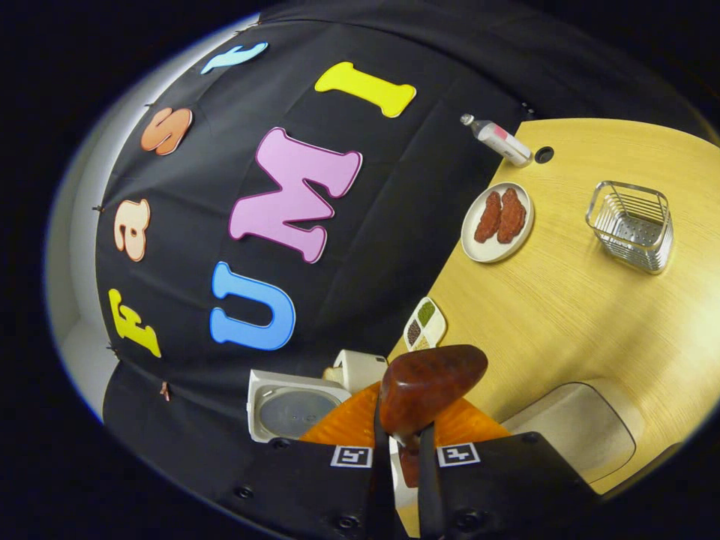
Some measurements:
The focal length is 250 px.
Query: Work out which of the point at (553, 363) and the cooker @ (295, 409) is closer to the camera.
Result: point at (553, 363)
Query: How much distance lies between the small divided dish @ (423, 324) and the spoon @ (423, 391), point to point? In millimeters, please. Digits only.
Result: 567
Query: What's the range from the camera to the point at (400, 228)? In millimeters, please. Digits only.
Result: 677
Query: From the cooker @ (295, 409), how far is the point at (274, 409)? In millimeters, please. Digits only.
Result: 46
